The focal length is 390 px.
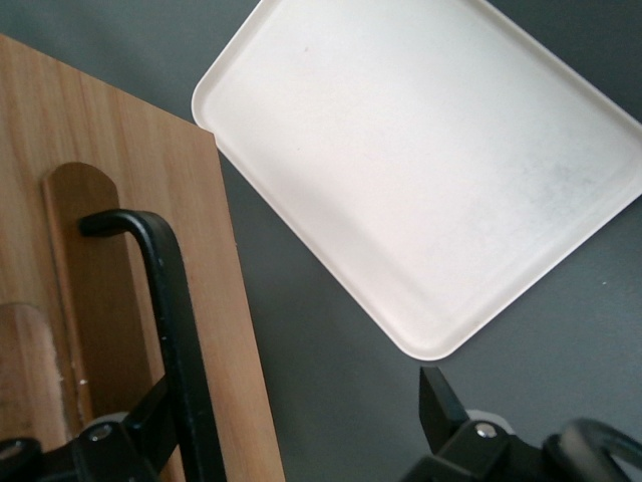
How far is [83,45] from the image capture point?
483 mm

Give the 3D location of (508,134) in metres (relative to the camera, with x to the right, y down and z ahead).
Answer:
(0.160, -0.094, 0.338)

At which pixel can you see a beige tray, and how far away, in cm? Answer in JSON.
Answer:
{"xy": [422, 171], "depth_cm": 36.2}

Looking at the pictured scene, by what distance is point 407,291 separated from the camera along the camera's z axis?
37.0 centimetres

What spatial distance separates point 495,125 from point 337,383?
0.29 m

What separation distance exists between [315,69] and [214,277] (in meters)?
0.27

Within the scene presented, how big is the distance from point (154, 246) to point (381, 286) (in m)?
0.28

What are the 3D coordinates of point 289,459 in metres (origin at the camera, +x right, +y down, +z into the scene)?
(-0.040, 0.237, 0.418)

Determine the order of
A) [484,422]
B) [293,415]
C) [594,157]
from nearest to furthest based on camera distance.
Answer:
[484,422] → [594,157] → [293,415]

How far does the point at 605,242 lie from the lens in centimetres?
31.9

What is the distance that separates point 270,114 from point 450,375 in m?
0.32

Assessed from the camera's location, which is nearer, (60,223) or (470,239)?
(60,223)

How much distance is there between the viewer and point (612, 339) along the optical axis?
1.050 feet

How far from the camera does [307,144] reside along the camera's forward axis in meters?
0.40

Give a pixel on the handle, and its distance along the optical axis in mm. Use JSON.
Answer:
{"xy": [172, 300], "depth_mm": 121}

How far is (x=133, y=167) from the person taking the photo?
17.8 centimetres

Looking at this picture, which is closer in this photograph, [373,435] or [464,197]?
[464,197]

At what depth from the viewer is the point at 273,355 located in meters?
0.42

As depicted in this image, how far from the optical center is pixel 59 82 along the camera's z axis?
0.508ft
